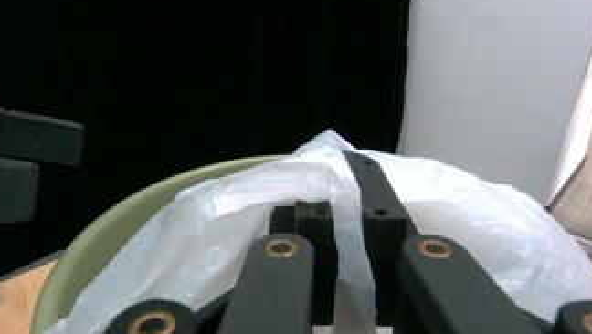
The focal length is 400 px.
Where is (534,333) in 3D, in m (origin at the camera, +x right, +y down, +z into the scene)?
(0.031, 0.021, 0.051)

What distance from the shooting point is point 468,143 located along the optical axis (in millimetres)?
1793

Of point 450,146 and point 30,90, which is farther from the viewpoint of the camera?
point 450,146

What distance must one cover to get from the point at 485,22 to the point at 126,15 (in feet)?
4.42

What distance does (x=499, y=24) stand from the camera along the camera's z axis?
5.137 ft

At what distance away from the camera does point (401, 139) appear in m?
2.00

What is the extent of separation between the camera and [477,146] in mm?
1773

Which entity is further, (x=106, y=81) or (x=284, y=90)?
(x=284, y=90)

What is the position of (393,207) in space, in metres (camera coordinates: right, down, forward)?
(0.020, 0.008, 0.081)

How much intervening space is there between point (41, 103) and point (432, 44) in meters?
1.51

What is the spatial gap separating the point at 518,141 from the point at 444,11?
633 millimetres

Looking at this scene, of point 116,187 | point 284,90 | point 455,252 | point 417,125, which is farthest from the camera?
point 417,125

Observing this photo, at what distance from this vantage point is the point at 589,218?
1703mm

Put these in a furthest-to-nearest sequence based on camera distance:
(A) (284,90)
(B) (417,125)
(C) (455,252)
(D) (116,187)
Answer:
(B) (417,125) → (A) (284,90) → (D) (116,187) → (C) (455,252)

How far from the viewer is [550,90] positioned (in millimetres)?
1535

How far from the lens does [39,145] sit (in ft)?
0.73

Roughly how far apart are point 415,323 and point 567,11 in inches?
69.79

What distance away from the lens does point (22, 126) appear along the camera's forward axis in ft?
0.71

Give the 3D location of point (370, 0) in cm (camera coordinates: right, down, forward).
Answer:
(27.4, -61.3, 145.1)

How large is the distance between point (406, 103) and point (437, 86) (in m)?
0.17

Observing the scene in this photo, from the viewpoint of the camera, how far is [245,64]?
1481mm

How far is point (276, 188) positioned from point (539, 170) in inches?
73.49

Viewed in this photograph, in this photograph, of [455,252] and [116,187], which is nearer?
[455,252]
